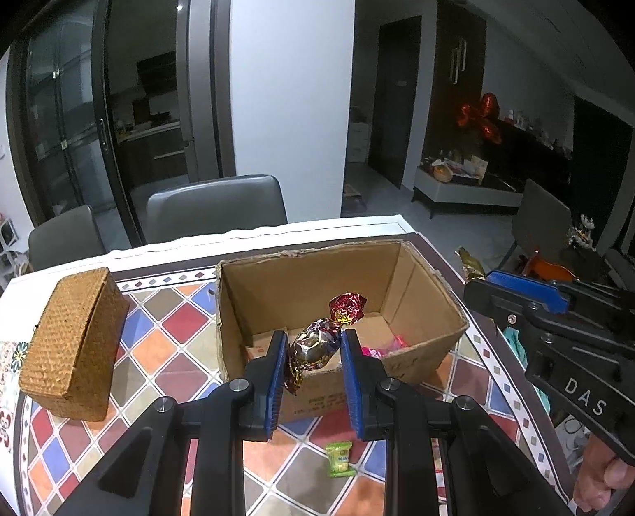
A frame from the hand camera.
From where this photo was taken, how far away is the spot at pixel (317, 130) (centimeters)? Format: JSON Answer: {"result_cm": 117.9}
I'd like the distance from the camera to the spot at pixel (329, 212). Answer in centimeters. Format: JSON Answer: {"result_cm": 151.0}
The spot at pixel (125, 363) — depth (centimeters)? Format: JSON Answer: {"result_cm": 29.1}
So which is further, the spot at pixel (234, 152) or the spot at pixel (498, 296)? Format: JSON Answer: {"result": "spot at pixel (234, 152)"}
120 centimetres — is the spot at pixel (193, 216) closer than that to the camera? Format: JSON Answer: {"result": true}
